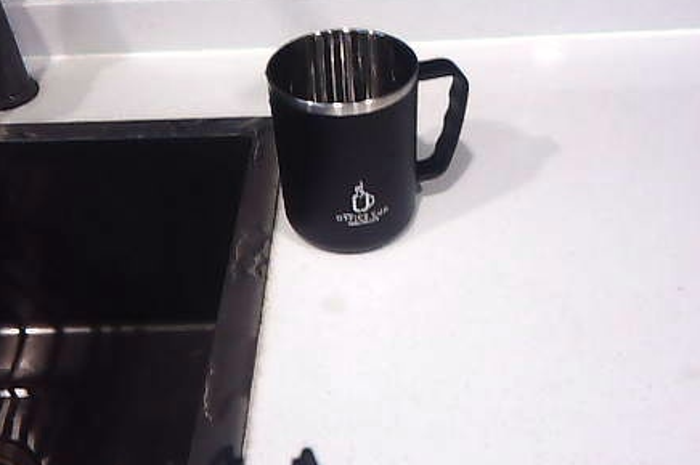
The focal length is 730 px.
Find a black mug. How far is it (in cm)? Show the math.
Pixel: (342, 84)
Edges: (360, 29), (388, 239)
Size in pixels = √((388 - 360)² + (239 - 29)²) = 212 px
Real size ≈ 12.6 cm
Distance = focal length · real size / size in pixels = 730 · 12.6 / 212 = 43.4 cm
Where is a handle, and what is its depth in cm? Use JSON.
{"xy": [432, 167], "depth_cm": 45.8}
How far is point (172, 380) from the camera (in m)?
0.62
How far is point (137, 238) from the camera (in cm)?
60.4
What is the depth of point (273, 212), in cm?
47.5
